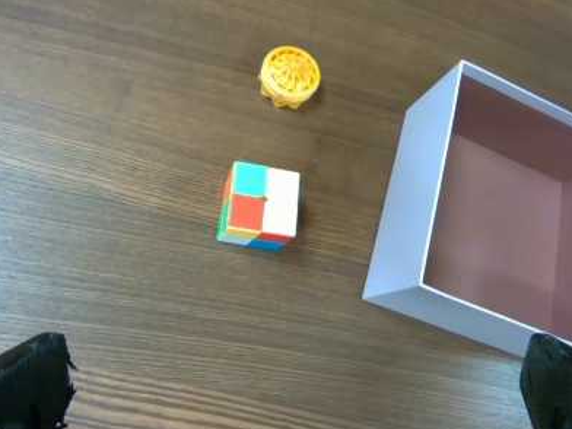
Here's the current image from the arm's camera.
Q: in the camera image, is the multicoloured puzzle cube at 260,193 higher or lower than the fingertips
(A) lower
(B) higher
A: B
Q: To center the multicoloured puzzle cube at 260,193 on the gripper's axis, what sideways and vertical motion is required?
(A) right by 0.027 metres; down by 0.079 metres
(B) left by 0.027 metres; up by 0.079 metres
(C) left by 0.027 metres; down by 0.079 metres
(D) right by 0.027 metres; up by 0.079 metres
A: C
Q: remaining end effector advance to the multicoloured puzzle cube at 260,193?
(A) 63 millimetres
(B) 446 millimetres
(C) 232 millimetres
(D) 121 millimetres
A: C
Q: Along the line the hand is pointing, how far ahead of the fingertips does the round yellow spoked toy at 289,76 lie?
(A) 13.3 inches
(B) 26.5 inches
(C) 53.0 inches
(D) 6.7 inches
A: A
